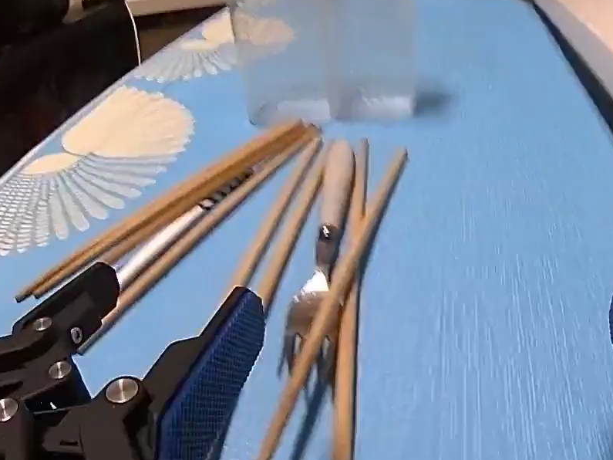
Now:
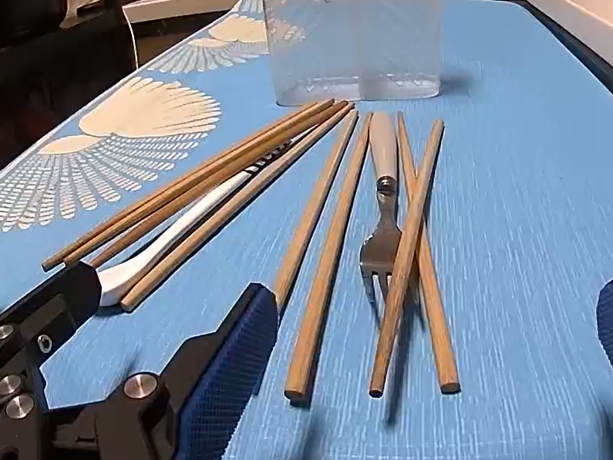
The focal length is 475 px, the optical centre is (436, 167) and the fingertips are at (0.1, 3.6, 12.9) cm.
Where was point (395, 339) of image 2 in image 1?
[298, 412]
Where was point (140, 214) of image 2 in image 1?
[101, 249]
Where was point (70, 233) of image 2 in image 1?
[42, 264]
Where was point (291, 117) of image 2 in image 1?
[257, 142]
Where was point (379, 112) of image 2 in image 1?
[342, 140]
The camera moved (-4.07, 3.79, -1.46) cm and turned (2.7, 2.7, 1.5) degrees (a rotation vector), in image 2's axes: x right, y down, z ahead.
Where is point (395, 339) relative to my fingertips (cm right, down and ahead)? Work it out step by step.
In image 1: (298, 412)
Lens distortion: too large to triangulate
Depth by eye ≈ 16.9 cm
Right of the camera ≈ -1.5 cm
Down from the camera ≈ 6.5 cm
From the fingertips = (right, down, depth) − fingertips = (-1.5, 6.5, 16.9) − (0.1, 3.6, 12.9) = (-1.6, 2.9, 4.0) cm
Is that point where the fingertips would close? no
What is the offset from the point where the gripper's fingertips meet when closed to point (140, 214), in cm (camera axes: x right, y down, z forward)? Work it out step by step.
In image 1: (101, 249)
Lens distortion: too large to triangulate
Depth by eye ≈ 23.3 cm
Right of the camera ≈ -16.9 cm
Down from the camera ≈ 2.7 cm
From the fingertips = (right, down, depth) − fingertips = (-16.9, 2.7, 23.3) − (0.1, 3.6, 12.9) = (-17.0, -0.9, 10.4) cm
Is that point where the fingertips would close? no
